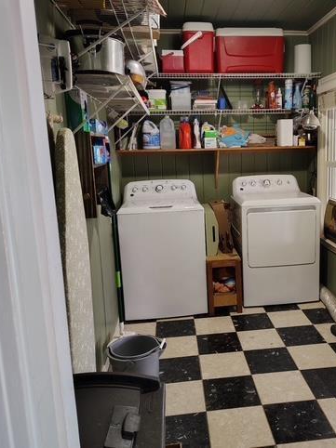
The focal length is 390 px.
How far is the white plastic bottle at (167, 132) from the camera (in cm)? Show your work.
Opposite edges: (166, 115), (168, 149)
Real span ≈ 31.0 cm
Span in the image = √((168 − 166)² + (149 − 115)²) = 34 px
Depth = focal length × real span ÷ span in the image = 390 × 31.0 ÷ 34 = 355.6 cm
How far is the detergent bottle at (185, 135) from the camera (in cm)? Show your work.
Opposite edges: (185, 117), (185, 149)
Real span ≈ 29.0 cm
Span in the image = 149 − 117 = 32 px
Depth = focal length × real span ÷ span in the image = 390 × 29.0 ÷ 32 = 353.4 cm
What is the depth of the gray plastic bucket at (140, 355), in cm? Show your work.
Opposite edges: (107, 347), (165, 347)
Real span ≈ 32.0 cm
Span in the image = 165 − 107 = 58 px
Depth = focal length × real span ÷ span in the image = 390 × 32.0 ÷ 58 = 215.2 cm
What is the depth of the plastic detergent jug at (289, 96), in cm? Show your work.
Opposite edges: (288, 78), (288, 109)
Real span ≈ 28.6 cm
Span in the image = 109 − 78 = 31 px
Depth = focal length × real span ÷ span in the image = 390 × 28.6 ÷ 31 = 359.8 cm
